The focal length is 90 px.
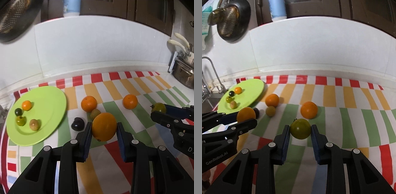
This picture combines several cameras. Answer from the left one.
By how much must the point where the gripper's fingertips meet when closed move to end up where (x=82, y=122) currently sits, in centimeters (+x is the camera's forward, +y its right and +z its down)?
(5.9, -4.1, 1.2)

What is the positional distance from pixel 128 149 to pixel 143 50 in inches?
17.19

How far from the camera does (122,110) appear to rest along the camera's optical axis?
0.770ft

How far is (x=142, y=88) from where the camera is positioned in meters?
0.313

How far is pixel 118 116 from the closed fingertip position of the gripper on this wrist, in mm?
103

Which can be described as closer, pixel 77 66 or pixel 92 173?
pixel 92 173

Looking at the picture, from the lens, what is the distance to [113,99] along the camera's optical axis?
26.7 centimetres

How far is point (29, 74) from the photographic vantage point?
27.6cm

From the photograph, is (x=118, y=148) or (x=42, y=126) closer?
(x=118, y=148)

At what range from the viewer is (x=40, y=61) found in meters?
0.265

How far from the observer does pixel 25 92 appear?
282mm

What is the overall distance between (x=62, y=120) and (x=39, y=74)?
212 millimetres

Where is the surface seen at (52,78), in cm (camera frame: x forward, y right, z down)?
(30.8, -16.3, -6.8)

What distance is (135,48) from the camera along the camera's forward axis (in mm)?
339

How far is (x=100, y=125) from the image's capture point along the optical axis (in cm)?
9.6

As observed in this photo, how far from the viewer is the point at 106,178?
112 millimetres

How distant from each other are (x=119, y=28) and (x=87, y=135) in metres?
0.359

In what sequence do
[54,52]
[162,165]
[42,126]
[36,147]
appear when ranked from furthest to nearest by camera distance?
[54,52]
[42,126]
[36,147]
[162,165]

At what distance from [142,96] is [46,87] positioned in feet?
1.081

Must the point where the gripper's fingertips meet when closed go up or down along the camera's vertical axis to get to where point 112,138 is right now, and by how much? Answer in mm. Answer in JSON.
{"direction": "down", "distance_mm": 46}

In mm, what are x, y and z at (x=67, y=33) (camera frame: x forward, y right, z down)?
(235, -101, -209)

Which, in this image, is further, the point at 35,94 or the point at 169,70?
the point at 169,70

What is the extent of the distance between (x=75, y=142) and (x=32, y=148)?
16.6 centimetres

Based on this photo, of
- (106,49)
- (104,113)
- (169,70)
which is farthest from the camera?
(169,70)

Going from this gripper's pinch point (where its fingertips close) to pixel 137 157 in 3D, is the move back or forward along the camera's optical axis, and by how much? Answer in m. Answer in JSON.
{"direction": "back", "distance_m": 0.076}

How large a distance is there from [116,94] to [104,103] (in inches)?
2.25

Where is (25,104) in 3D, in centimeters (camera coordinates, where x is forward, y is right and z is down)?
(21.5, -21.5, 1.8)
